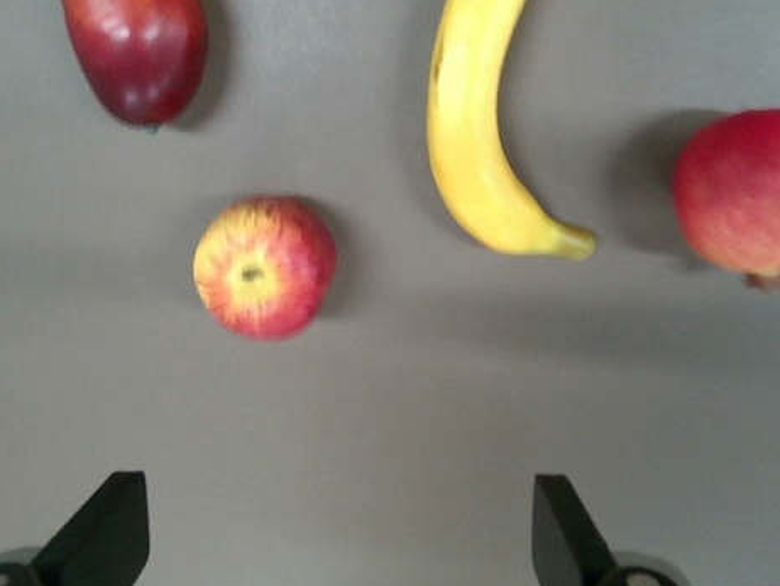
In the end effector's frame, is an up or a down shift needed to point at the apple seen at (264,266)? up
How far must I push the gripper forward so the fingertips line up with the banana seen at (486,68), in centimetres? 16.2cm
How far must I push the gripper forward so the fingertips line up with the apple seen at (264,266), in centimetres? 16.3cm
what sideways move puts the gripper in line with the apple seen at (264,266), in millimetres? left: 47mm
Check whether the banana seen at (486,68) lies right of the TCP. yes
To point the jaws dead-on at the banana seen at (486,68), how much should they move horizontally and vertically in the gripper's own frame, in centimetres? right: 6.0cm, then up: 14.1cm
